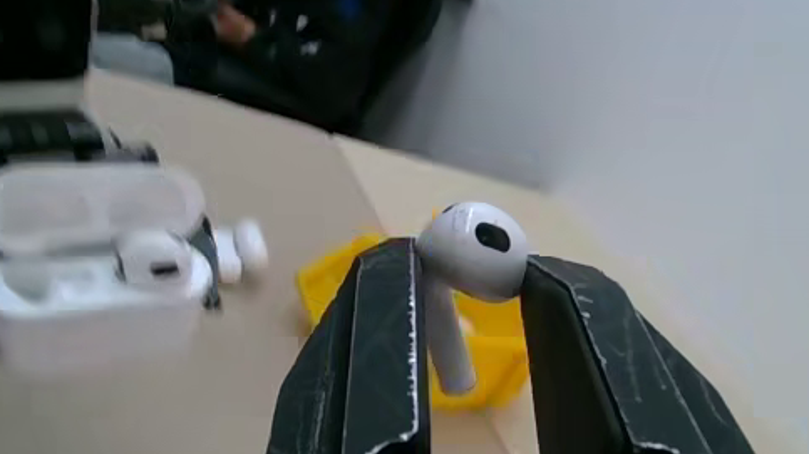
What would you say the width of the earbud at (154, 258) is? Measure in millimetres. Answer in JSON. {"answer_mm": 17}
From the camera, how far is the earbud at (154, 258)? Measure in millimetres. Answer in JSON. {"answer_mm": 164}
